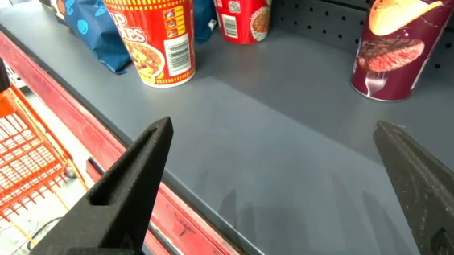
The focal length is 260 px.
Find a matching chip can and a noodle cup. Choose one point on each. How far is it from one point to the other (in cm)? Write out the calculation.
Matching chip can: at (408, 15), depth ≈ 21.9 cm
Noodle cup: at (244, 7), depth ≈ 32.0 cm
Gap across the image ≈ 15.3 cm
Depth gap = 32.0 − 21.9 = 10.1 cm
Straight-line distance = √(gap across the image² + depth gap²) = √(15.3² + 10.1²) = 18.3 cm
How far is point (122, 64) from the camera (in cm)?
30.7
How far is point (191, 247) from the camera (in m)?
0.206
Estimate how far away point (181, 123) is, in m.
0.253
